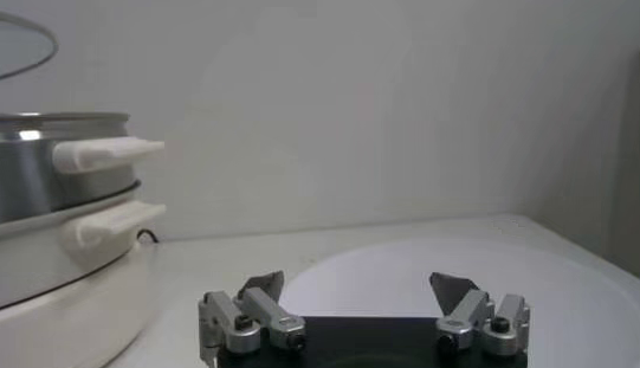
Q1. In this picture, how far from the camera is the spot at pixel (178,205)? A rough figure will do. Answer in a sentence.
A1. In camera coordinates, the spot at pixel (178,205) has a depth of 28 inches.

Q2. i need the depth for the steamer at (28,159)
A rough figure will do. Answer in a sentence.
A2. The steamer at (28,159) is at a depth of 11 inches.

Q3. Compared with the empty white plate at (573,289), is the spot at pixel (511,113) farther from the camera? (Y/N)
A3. Y

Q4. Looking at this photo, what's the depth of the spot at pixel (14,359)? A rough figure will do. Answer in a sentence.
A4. Relative to the camera, the spot at pixel (14,359) sits at a depth of 11 inches.

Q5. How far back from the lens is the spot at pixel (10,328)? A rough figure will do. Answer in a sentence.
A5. Along the camera's viewing axis, the spot at pixel (10,328) is 11 inches out.

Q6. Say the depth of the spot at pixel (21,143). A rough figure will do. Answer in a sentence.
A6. In this image, the depth of the spot at pixel (21,143) is roughly 11 inches.

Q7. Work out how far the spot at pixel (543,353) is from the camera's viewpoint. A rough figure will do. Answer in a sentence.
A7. Judging by eye, the spot at pixel (543,353) is 12 inches from the camera.

